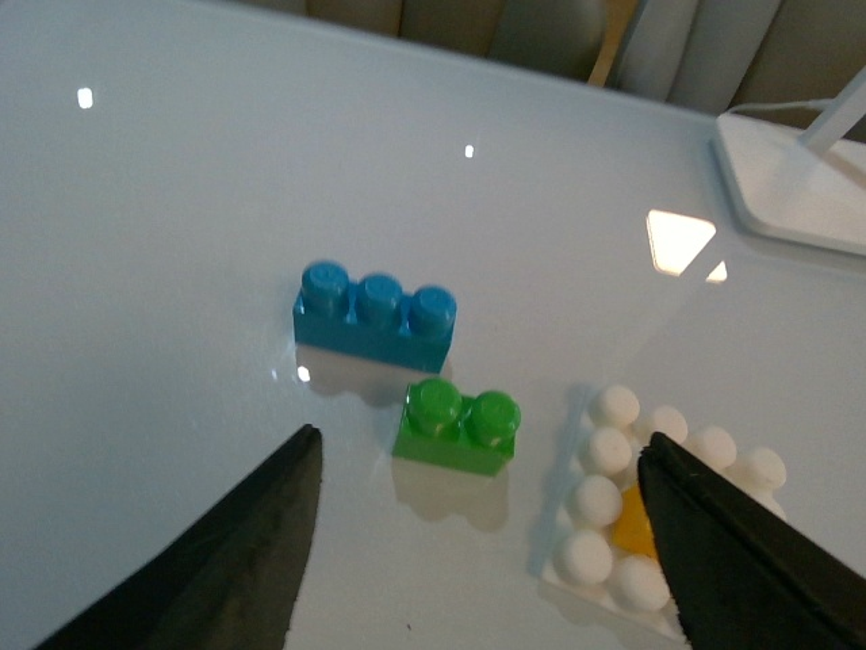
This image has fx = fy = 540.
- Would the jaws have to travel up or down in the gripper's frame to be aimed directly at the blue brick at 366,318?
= down
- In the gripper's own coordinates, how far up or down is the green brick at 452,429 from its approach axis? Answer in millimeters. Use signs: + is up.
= -116
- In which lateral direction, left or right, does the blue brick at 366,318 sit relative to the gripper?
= left
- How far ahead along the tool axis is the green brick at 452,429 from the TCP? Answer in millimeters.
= 141
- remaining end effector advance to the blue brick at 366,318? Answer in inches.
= 7.6
